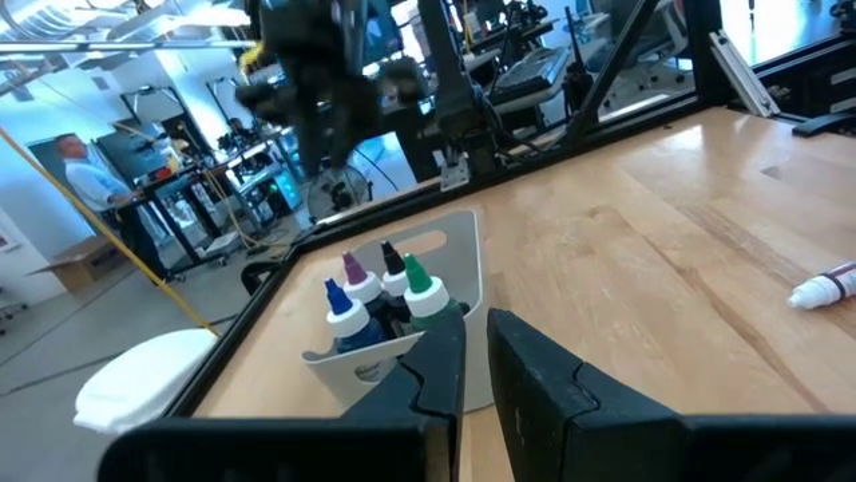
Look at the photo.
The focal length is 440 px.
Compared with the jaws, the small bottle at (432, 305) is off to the left.
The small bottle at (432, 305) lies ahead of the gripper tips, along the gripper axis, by 14.8 cm.
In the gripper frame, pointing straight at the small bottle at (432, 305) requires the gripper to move down.
